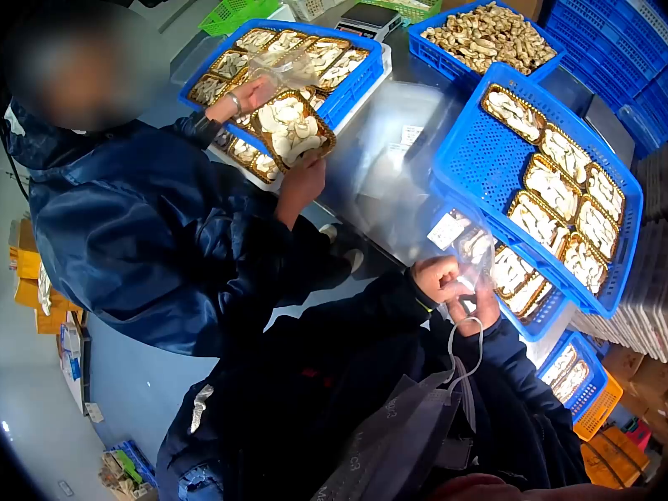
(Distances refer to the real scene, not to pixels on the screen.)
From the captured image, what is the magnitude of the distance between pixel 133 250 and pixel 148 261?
2.4cm

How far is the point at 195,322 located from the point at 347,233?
1.26m

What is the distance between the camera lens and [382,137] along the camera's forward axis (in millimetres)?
647

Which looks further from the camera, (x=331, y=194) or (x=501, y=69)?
(x=331, y=194)

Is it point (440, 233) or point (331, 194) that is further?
point (331, 194)

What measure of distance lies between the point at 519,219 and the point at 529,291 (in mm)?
197

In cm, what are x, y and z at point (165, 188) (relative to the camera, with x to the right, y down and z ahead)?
(-21.5, -7.6, 26.8)

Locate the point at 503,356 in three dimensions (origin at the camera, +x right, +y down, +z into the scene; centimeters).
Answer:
(25.6, 16.6, 30.6)

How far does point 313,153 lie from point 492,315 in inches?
16.11

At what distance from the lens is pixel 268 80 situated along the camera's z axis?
1.727ft

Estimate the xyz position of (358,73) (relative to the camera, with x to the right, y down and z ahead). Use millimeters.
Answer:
(58, -434, 523)

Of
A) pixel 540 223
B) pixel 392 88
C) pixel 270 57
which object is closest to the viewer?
pixel 540 223

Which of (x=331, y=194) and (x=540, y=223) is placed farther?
(x=331, y=194)

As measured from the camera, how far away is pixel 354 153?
0.69 m

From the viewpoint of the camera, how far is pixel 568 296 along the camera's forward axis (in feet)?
1.38

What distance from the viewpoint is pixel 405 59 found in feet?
2.43

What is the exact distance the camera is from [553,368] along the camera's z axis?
1.988ft

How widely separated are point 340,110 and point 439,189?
0.31 meters

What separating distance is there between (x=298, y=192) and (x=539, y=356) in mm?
799

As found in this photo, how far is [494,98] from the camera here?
483 mm

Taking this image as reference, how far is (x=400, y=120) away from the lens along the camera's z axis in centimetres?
63.0

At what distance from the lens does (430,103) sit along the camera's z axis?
2.048ft

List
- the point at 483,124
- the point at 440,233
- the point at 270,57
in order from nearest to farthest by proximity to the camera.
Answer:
the point at 440,233, the point at 483,124, the point at 270,57
